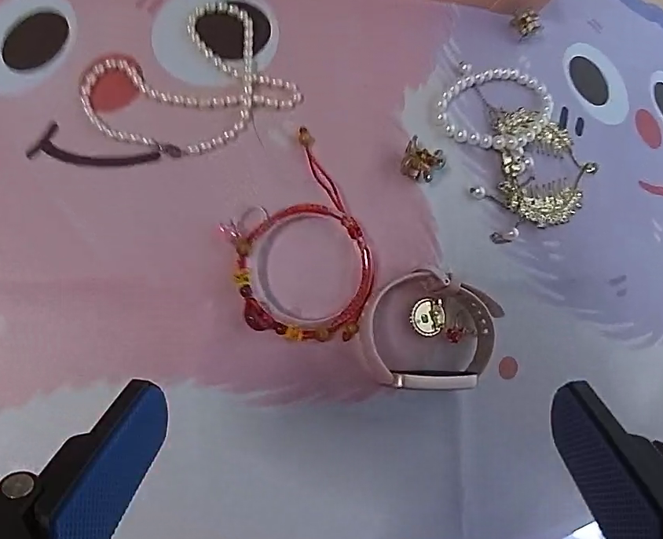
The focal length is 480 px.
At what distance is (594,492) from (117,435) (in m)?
0.100

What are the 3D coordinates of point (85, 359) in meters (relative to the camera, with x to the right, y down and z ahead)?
(-0.110, 0.041, 0.194)

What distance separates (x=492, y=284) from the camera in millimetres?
248

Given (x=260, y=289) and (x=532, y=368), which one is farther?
(x=532, y=368)

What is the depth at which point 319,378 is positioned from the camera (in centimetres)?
22.0

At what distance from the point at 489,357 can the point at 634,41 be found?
30.9 centimetres

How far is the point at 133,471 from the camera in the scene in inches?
3.71

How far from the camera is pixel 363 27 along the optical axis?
0.251 metres

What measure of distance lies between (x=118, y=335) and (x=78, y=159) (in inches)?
3.32

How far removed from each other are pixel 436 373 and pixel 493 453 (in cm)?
5.9

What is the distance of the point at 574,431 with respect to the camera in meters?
0.094

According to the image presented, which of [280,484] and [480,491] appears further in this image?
[480,491]

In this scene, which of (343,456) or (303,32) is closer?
(343,456)

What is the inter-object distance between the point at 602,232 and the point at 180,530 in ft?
0.968

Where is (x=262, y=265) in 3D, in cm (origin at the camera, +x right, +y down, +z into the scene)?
(-3.1, -0.2, 22.0)

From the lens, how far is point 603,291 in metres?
0.268

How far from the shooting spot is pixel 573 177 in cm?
27.4

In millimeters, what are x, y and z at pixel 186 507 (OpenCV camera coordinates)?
(-67, 109, 196)

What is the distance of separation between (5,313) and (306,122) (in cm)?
17.5

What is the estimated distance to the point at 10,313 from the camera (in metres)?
0.187

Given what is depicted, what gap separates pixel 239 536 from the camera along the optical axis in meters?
0.200
